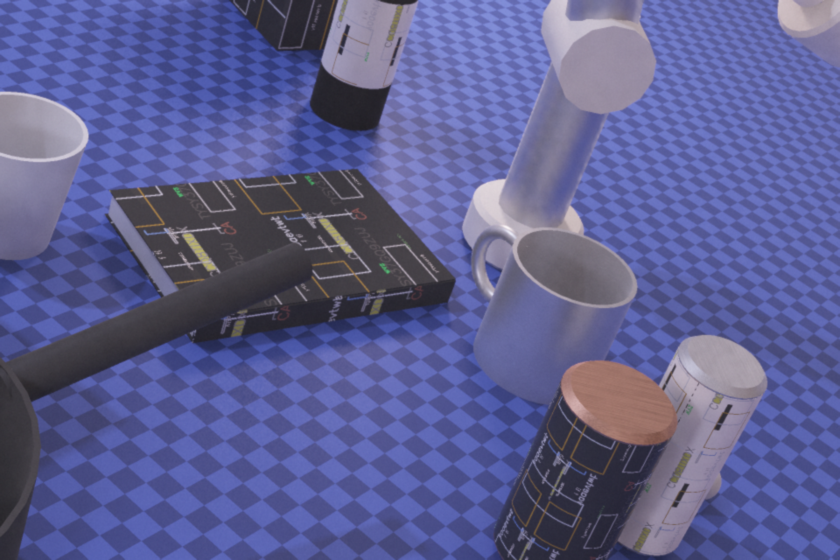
Is it the case that point <705, 361> lies farther from the camera than the book seen at <269, 218>? no
If I'm looking through this camera, how far away is the mug seen at <544, 320>? about 91.4 cm
Estimate how far from the lens the can seen at <701, 441> is. about 80.2 cm
Does the camera see point <328, 87> at a greater distance than point <647, 492>? yes
Point <528, 90> — depth? about 132.7 cm
Point <707, 369> or point <62, 359>, farther from camera? point <707, 369>
